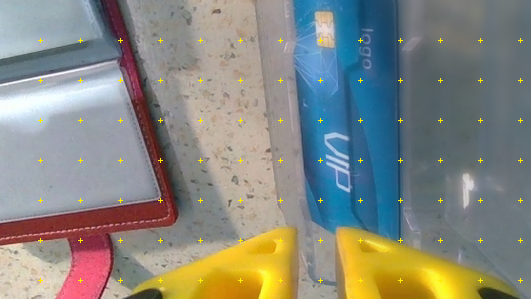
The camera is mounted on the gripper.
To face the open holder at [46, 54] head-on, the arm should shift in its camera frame up.
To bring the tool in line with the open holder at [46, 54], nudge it left.
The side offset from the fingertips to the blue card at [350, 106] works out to 1 cm to the right.
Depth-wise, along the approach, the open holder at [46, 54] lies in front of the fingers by 8 cm.
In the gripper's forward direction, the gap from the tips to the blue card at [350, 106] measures 4 cm.
